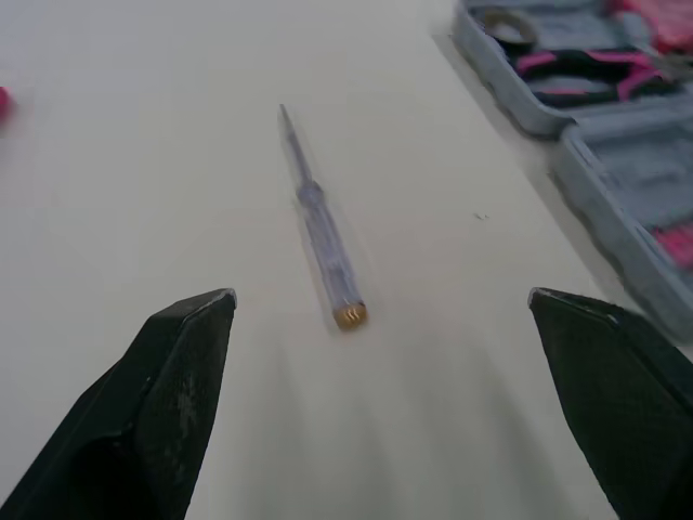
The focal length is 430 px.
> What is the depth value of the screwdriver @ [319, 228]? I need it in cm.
19.3 cm
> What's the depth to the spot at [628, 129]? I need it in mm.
228 mm
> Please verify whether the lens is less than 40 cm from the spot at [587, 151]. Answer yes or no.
yes
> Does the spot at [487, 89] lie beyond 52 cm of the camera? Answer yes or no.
no
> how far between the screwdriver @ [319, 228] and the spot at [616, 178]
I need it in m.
0.156 m
